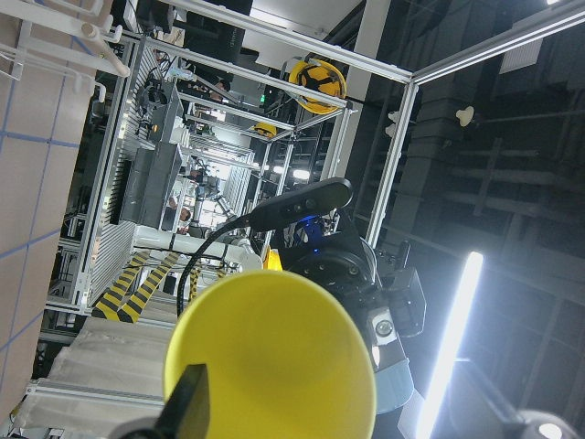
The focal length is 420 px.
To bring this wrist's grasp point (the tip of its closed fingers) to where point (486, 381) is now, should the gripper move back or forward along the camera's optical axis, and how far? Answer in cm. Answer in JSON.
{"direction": "back", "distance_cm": 3.2}

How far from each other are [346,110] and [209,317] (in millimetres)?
1886

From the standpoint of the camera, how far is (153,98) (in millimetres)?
1967

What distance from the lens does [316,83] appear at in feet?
6.434

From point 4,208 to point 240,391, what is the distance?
83.1 centimetres

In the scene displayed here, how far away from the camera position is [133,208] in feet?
6.568

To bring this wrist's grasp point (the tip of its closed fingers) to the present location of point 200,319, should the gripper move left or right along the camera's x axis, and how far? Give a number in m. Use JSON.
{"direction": "left", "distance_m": 0.045}

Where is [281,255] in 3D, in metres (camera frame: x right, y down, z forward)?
(-0.012, 0.029, 0.352)

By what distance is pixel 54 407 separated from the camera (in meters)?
1.933

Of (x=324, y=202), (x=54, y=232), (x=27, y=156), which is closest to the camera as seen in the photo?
(x=324, y=202)

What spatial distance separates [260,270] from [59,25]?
1.683 feet

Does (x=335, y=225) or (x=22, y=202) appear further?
(x=22, y=202)

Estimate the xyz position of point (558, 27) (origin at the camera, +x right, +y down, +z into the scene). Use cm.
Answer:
(49.7, -36.6, 79.7)

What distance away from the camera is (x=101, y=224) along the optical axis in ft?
5.826

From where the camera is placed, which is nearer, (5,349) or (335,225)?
(335,225)

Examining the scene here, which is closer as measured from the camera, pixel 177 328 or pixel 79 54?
pixel 177 328

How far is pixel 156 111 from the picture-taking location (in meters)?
2.169

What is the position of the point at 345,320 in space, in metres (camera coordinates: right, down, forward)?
(0.018, 0.035, 0.149)

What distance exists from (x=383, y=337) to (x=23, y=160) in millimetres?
851

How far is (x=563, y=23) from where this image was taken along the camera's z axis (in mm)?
775

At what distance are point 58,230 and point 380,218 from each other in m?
0.958

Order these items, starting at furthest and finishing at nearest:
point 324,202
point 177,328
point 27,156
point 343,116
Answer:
point 343,116 → point 27,156 → point 324,202 → point 177,328

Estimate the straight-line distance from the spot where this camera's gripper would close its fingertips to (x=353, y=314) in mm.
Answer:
87

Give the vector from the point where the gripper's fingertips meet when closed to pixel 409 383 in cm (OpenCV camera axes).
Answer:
(11.0, 11.7, 29.6)

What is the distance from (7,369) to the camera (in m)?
1.026

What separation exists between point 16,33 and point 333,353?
0.787m

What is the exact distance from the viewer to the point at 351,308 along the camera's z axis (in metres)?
0.250
